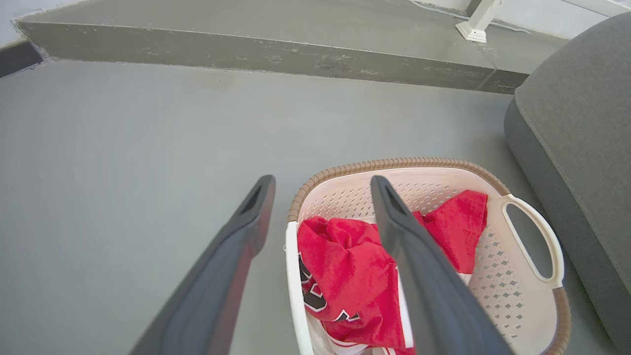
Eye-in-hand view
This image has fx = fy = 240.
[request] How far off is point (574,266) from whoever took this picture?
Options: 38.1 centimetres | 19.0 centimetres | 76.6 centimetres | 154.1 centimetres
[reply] 38.1 centimetres
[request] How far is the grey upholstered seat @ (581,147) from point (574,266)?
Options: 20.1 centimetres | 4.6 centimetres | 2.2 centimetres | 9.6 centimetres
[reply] 20.1 centimetres
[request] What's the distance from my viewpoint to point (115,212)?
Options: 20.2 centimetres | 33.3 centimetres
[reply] 33.3 centimetres
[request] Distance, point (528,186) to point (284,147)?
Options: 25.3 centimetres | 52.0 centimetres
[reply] 52.0 centimetres
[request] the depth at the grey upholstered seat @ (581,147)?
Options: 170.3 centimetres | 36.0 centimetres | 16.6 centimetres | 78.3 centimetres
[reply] 36.0 centimetres
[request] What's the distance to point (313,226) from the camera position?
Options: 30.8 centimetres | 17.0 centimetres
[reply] 30.8 centimetres
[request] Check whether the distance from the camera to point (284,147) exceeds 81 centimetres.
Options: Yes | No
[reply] No
